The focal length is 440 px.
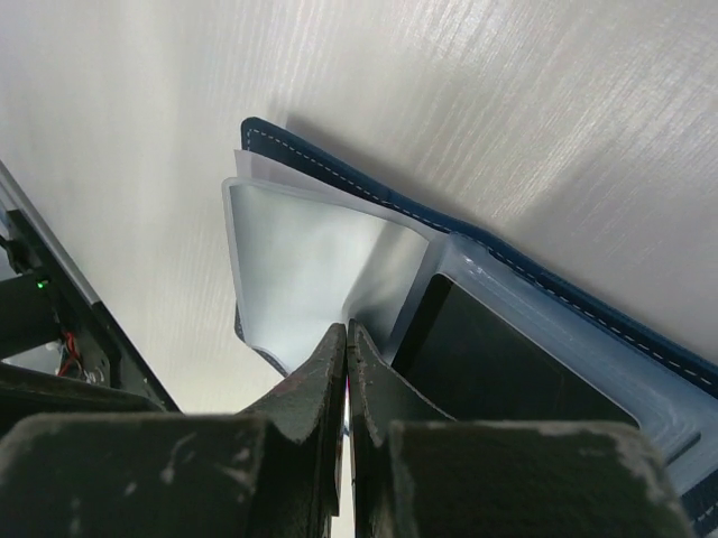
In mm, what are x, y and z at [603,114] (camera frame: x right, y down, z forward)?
(49, -32, 87)

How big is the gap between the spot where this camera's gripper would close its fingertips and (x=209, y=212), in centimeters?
8.9

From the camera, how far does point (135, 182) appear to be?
0.756 feet

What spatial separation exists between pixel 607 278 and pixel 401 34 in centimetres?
7.7

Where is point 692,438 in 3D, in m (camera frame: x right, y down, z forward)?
(0.067, 0.033, 0.087)

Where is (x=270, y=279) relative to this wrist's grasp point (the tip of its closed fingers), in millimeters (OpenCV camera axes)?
(-28, -18, 7)

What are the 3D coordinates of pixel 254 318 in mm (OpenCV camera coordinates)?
(-41, 18, 173)

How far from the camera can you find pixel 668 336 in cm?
9.2

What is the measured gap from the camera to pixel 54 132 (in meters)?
0.284

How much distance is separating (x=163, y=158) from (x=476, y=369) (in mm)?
170

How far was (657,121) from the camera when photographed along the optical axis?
0.082m

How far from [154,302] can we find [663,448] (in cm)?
25.6

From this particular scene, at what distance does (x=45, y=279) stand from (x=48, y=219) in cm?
5.3

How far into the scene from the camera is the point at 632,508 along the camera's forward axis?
3.0 cm

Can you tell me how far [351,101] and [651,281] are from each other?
0.088 meters

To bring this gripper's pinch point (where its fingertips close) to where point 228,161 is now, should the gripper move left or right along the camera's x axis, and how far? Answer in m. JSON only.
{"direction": "left", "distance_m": 0.048}

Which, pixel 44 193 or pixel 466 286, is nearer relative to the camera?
pixel 466 286

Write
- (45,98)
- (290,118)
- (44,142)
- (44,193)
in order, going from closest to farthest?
(290,118), (45,98), (44,142), (44,193)

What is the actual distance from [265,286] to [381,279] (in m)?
0.048

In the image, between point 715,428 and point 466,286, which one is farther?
point 466,286

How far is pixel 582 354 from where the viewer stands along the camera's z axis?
98 mm

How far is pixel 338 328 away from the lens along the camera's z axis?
13.4 cm

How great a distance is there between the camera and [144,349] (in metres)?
0.304

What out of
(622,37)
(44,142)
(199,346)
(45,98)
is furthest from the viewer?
(44,142)

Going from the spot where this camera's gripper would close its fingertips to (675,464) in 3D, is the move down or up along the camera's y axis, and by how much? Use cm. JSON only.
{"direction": "down", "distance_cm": 2.0}

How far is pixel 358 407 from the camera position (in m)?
0.081

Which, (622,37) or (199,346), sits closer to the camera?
(622,37)
